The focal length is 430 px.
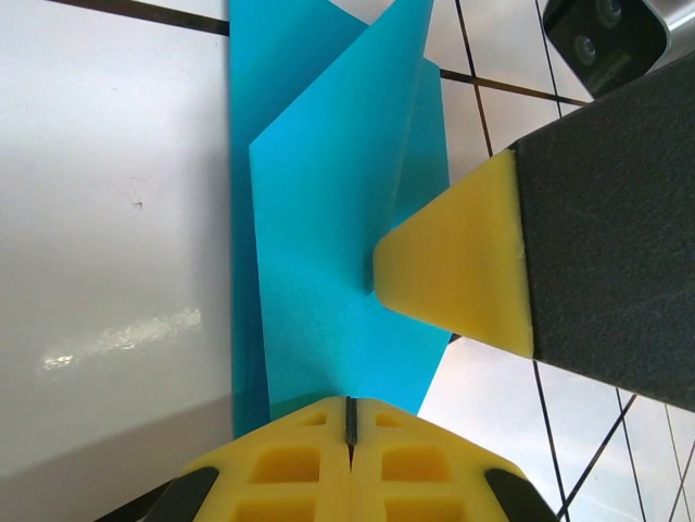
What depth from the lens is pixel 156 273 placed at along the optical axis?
8.9 cm

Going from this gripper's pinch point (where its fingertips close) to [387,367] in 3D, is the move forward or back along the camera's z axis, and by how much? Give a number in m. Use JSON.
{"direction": "forward", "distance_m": 0.021}

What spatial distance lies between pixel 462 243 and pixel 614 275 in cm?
2.5

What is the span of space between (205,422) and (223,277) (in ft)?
0.103

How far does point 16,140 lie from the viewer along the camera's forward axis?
0.247 feet

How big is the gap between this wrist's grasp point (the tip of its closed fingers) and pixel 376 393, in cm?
2.0

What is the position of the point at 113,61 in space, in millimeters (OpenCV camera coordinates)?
(-48, -42, 88)

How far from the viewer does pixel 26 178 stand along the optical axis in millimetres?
76

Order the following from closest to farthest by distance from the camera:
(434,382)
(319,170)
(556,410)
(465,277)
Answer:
1. (465,277)
2. (319,170)
3. (434,382)
4. (556,410)

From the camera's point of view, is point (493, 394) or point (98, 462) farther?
point (493, 394)

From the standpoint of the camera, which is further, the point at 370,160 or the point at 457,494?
the point at 370,160

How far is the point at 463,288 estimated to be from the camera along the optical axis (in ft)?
0.254

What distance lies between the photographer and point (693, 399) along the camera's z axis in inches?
2.21

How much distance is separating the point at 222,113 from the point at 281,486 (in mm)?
83

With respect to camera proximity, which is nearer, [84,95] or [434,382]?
[84,95]

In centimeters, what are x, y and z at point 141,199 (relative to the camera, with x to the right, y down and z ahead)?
(-4.2, -1.3, 8.8)

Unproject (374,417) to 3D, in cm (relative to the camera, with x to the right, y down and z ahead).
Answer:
(0.5, 2.9, 8.2)

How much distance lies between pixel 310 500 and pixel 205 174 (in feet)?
0.236

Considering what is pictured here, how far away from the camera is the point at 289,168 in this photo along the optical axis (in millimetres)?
97

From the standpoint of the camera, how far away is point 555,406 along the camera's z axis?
8.04 inches

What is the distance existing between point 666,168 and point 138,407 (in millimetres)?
96

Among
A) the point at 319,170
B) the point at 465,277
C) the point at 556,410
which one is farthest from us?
the point at 556,410

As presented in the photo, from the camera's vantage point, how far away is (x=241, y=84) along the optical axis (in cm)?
10.7

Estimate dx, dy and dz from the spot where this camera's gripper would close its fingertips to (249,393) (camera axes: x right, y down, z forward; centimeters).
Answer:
(-2.3, -0.5, 0.5)

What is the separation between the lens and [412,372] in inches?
4.86

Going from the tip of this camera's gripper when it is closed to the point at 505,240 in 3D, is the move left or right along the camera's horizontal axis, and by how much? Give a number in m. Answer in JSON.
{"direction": "right", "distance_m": 0.025}

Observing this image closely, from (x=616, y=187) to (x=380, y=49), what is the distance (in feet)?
0.261
